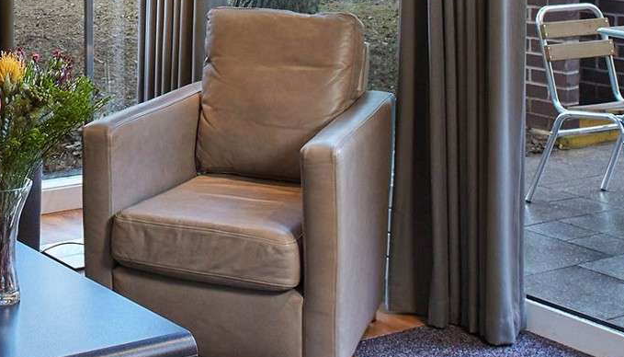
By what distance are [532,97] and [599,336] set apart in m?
0.78

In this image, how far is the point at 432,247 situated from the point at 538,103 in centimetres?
57

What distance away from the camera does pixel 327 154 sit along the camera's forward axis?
3.23 metres

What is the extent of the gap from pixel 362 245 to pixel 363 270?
0.08 meters

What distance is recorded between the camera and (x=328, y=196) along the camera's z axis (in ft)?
10.6

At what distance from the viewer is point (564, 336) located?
12.4 feet

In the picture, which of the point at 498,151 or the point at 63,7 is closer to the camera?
the point at 498,151

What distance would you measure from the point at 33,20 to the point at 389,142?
6.32 feet

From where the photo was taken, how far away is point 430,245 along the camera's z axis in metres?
3.96

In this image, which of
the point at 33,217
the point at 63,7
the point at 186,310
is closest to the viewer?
the point at 186,310

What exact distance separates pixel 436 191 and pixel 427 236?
0.20 meters

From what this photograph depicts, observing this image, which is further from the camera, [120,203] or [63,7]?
[63,7]

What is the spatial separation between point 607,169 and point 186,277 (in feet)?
4.50

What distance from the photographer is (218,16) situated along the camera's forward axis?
4065mm

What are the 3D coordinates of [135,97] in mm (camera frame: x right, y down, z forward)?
(-767, -354, 5381)

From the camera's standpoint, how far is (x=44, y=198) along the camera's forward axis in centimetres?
514

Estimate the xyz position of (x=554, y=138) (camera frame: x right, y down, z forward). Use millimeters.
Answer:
(753, -124, 3845)

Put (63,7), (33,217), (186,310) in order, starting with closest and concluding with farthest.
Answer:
(186,310), (33,217), (63,7)

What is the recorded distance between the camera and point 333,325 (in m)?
3.30

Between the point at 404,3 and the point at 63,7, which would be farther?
the point at 63,7

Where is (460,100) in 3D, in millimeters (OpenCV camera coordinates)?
(457, -239, 3801)

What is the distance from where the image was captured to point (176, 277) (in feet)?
11.3

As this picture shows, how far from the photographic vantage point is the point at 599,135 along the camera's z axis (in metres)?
3.77
